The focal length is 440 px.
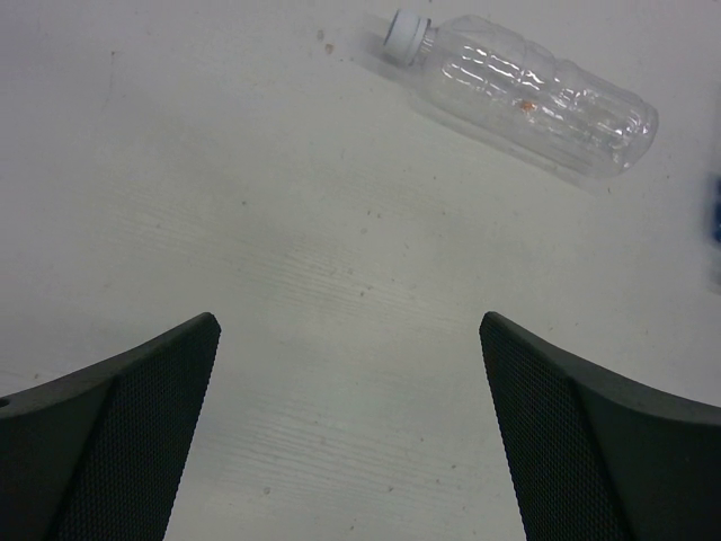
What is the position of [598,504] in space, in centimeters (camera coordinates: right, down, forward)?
(3.8, 3.8, 7.2)

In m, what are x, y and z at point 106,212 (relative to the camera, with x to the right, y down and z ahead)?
(-0.162, -0.038, 0.269)

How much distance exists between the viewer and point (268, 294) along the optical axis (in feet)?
0.96

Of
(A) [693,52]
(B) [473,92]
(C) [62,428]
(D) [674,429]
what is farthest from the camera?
(A) [693,52]

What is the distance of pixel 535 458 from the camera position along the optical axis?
10.1cm

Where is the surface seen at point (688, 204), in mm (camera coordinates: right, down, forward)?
(302, -65, 408)

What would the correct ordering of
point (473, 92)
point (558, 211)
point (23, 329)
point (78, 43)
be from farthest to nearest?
point (558, 211)
point (473, 92)
point (78, 43)
point (23, 329)

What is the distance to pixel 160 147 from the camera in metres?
0.28

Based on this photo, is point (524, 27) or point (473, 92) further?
point (524, 27)

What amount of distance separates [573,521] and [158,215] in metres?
0.27

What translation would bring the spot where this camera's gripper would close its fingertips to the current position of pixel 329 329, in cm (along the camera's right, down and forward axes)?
(-1.8, 1.4, 15.5)

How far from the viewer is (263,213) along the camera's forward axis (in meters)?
0.30

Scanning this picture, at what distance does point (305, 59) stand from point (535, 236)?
0.733ft

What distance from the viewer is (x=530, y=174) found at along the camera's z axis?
14.17 inches

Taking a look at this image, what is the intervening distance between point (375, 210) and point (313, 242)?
5.2cm

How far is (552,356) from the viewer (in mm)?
102

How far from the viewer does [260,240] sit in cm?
29.4

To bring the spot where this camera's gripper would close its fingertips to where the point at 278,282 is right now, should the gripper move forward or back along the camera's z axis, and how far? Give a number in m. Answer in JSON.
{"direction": "forward", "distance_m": 0.148}

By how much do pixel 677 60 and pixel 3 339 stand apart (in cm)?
58.8

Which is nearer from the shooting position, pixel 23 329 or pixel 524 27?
pixel 23 329

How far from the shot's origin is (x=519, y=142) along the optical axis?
36.0 cm

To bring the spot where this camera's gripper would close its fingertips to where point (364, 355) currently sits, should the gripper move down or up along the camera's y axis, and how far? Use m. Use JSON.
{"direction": "down", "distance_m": 0.033}

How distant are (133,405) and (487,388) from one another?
27.9 cm

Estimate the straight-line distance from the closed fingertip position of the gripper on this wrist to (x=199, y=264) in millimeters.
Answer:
170

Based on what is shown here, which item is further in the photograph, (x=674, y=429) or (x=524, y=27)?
(x=524, y=27)

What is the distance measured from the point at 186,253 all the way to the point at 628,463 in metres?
0.27

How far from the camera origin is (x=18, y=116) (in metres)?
0.26
